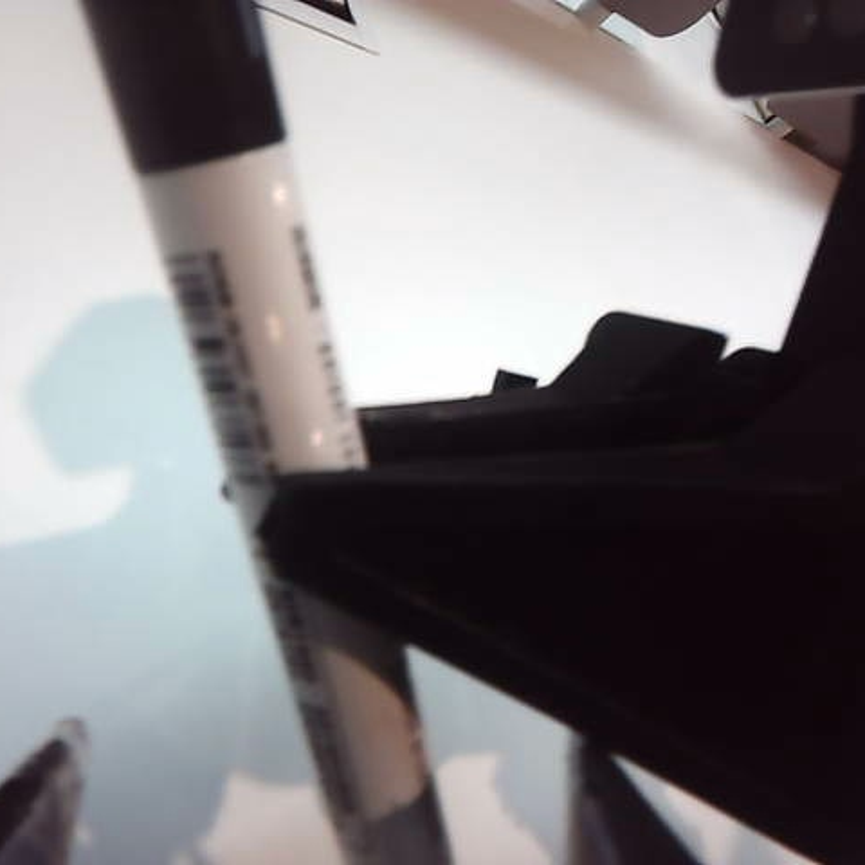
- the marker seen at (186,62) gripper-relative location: Left: 7 mm, up: 74 mm and forward: 4 mm.
